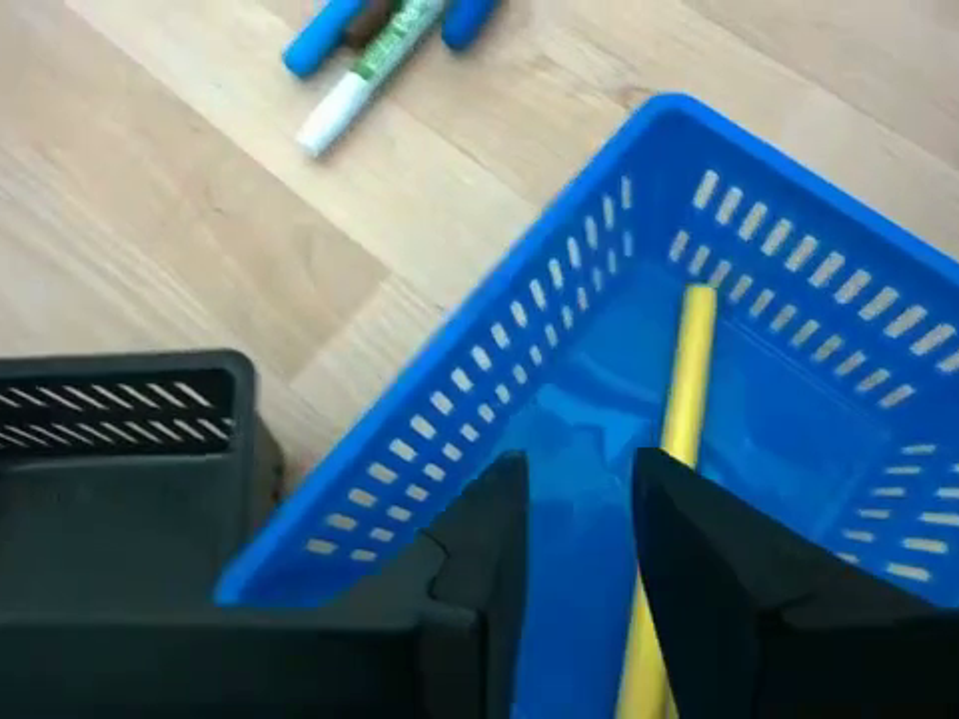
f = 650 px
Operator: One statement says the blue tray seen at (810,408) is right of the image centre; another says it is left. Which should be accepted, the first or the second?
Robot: The first.
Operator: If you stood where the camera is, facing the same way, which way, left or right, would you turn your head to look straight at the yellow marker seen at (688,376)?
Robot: Right.
